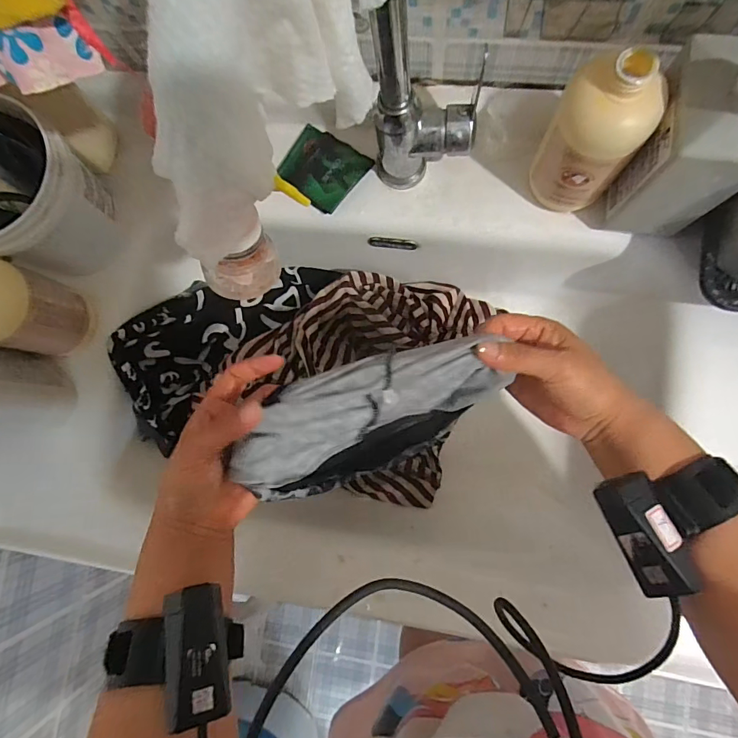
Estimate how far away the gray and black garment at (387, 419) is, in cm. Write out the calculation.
Edges: (230, 480), (499, 372)
Actual span ~ 23.5 cm
Span in pixels = sqrt((499 - 230)**2 + (480 - 372)**2) = 290 px
Focal length ~ 440 px
Distance from the camera = focal length * actual span / span in pixels = 440 * 23.5 / 290 = 35.7 cm
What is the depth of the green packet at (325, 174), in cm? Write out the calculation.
Edges: (290, 147), (352, 189)
Actual span ~ 7.4 cm
Span in pixels = sqrt((352 - 290)**2 + (189 - 147)**2) = 75 px
Distance from the camera = focal length * actual span / span in pixels = 440 * 7.4 / 75 = 43.4 cm
